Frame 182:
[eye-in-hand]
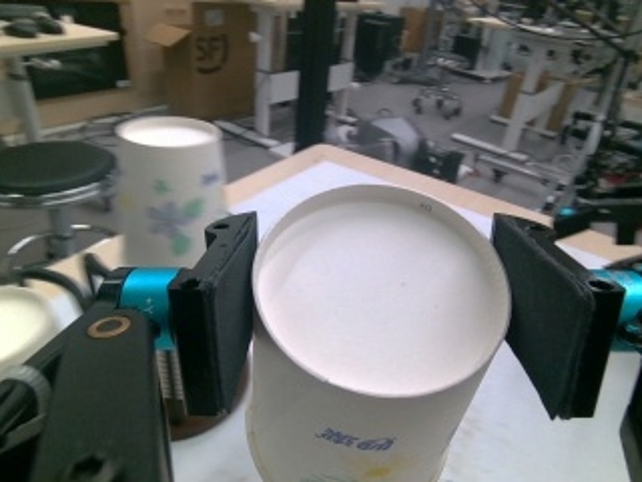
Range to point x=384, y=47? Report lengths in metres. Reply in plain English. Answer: Measured from the camera, point x=384, y=47 is 3.99 meters away.
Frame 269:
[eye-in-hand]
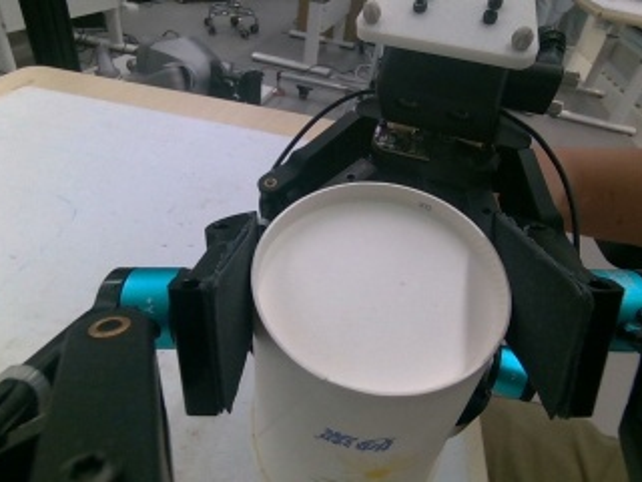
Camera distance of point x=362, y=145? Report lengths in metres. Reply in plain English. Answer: The z-distance from the camera to point x=362, y=145 is 0.18 meters.
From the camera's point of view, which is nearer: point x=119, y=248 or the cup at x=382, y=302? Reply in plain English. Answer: Looking at point x=119, y=248 and the cup at x=382, y=302, what sits nearer the lens is the cup at x=382, y=302.
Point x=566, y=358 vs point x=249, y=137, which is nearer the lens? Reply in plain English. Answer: In the comparison between point x=566, y=358 and point x=249, y=137, the closer to the camera is point x=566, y=358.
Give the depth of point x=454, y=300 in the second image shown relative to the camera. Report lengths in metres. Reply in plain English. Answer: The camera sees point x=454, y=300 in the second image shown at a depth of 0.08 meters.
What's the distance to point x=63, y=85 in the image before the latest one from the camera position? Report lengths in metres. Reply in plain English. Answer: Along the camera's viewing axis, point x=63, y=85 in the image before the latest one is 2.38 meters out.
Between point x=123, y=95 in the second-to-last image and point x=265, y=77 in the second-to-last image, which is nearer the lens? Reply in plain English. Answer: Of point x=265, y=77 in the second-to-last image and point x=123, y=95 in the second-to-last image, the lower depth value goes to point x=265, y=77 in the second-to-last image.
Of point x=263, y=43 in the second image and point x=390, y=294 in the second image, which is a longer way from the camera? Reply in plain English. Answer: From the camera's viewpoint, the farther of point x=263, y=43 in the second image and point x=390, y=294 in the second image is point x=263, y=43 in the second image.
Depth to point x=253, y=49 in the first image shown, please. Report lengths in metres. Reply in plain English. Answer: From where the picture was taken, point x=253, y=49 in the first image shown is about 2.61 meters away.
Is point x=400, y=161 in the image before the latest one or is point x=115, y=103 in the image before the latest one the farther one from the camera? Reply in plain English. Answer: Comparing how far point x=400, y=161 in the image before the latest one and point x=115, y=103 in the image before the latest one are from the camera, the farther is point x=115, y=103 in the image before the latest one.
